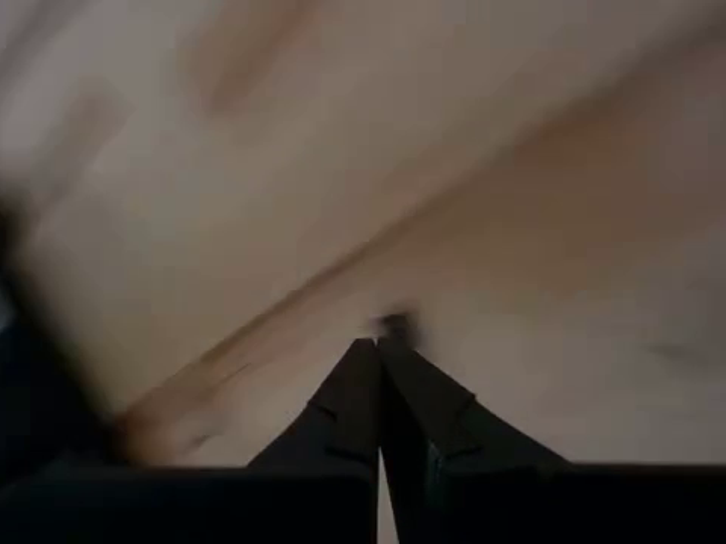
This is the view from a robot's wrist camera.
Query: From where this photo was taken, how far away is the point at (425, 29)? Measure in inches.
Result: approximately 5 inches
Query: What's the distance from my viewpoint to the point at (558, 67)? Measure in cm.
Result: approximately 12 centimeters
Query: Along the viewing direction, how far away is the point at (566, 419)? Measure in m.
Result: approximately 0.14 meters
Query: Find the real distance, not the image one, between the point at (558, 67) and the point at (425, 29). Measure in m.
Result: approximately 0.04 meters
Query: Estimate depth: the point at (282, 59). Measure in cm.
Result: approximately 15 centimeters
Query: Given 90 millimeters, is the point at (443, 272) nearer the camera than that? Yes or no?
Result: no
